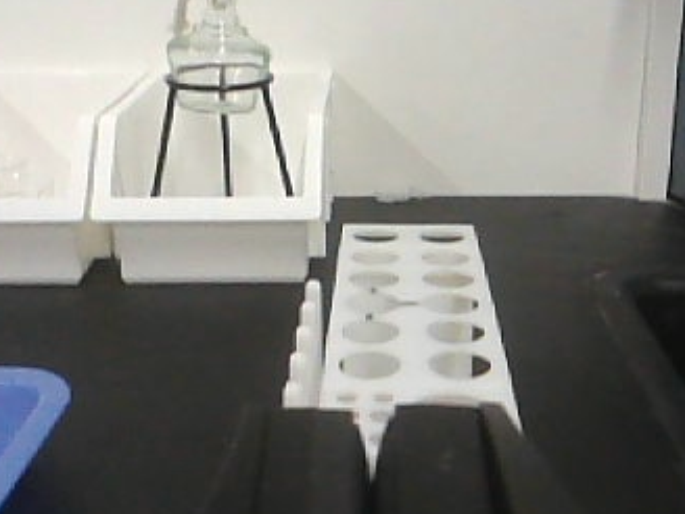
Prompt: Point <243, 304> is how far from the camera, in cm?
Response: approx. 69.8 cm

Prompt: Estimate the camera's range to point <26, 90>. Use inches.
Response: approx. 35.3 in

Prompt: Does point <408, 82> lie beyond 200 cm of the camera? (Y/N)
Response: N

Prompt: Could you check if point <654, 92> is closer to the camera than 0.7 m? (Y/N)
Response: N

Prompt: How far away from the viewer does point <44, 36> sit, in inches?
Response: approx. 35.1 in

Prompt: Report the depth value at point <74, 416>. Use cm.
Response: approx. 55.7 cm

